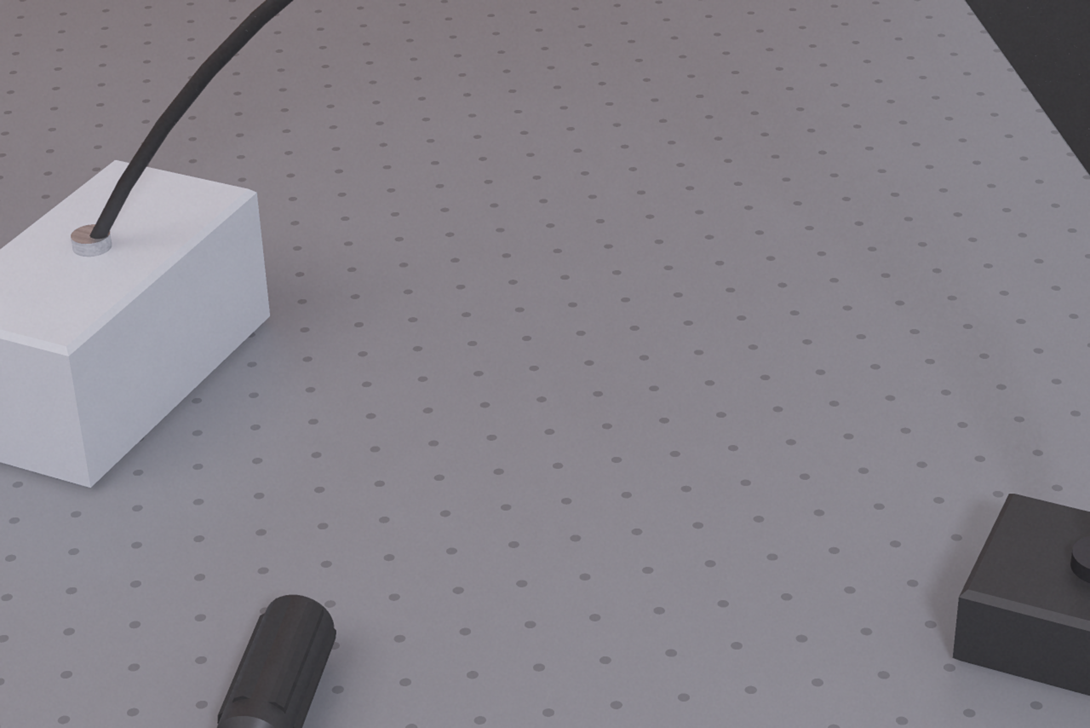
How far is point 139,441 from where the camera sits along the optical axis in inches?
29.81

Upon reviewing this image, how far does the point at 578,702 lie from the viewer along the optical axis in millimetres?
646

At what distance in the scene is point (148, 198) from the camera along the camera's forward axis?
0.787 m

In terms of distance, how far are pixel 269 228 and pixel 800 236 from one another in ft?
0.679

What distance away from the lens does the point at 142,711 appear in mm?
648

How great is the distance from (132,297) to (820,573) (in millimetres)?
240

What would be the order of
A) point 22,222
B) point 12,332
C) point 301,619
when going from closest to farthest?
point 301,619 < point 12,332 < point 22,222

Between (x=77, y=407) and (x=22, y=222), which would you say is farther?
(x=22, y=222)

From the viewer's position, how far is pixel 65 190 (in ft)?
2.981

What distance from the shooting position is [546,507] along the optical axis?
0.724 metres

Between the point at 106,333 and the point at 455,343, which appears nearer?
the point at 106,333

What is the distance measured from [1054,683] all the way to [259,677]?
0.227m

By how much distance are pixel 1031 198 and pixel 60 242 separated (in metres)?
0.378

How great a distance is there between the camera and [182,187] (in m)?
0.793

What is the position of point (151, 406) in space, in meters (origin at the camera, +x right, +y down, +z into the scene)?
(-0.133, 0.014, 0.759)

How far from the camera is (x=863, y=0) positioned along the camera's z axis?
3.423ft

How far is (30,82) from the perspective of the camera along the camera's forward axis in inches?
39.05

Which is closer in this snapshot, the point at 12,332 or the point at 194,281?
the point at 12,332

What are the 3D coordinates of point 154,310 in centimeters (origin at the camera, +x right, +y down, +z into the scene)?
(-13.0, -1.8, 74.8)

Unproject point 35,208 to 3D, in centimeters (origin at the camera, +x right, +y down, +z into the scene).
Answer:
(-20.4, -6.2, 89.7)

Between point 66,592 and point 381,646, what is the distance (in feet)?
0.338

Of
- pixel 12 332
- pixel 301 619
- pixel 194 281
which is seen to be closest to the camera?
pixel 301 619

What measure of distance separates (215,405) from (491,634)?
0.158 metres
